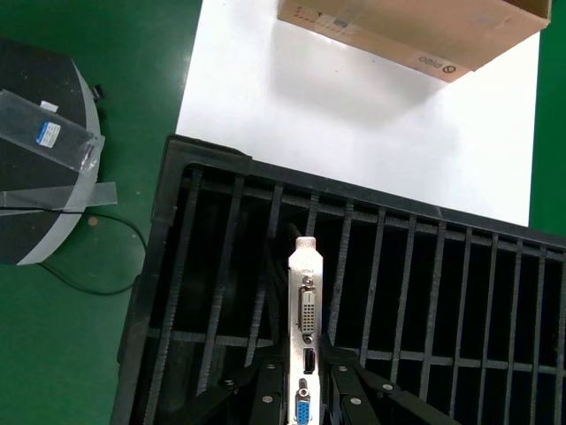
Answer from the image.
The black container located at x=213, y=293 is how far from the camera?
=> 32.8 centimeters
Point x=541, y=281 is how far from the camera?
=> 42.8 centimeters
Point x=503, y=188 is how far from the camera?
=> 59.1 centimeters
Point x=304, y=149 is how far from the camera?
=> 49.3 centimeters
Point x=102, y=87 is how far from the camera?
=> 108.4 centimeters
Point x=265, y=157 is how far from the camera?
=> 47.6 centimeters
